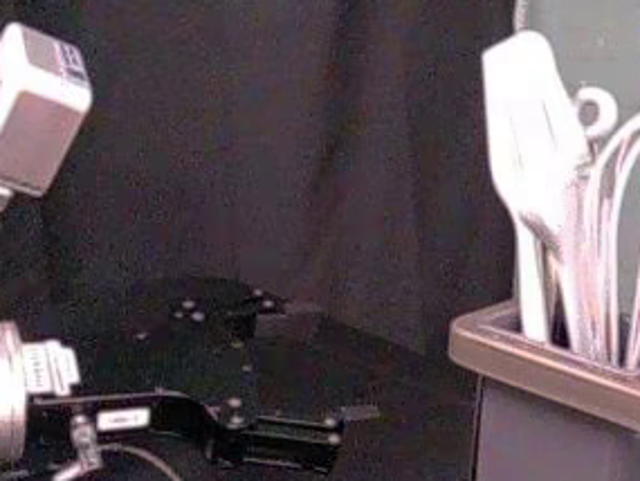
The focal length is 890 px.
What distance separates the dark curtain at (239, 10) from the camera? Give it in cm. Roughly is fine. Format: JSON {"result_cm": 83}
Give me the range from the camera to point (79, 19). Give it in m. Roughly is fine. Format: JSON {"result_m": 0.77}
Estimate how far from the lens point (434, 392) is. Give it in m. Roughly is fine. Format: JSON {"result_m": 0.65}
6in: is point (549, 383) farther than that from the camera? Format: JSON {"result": true}
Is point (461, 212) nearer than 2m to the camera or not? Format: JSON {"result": true}
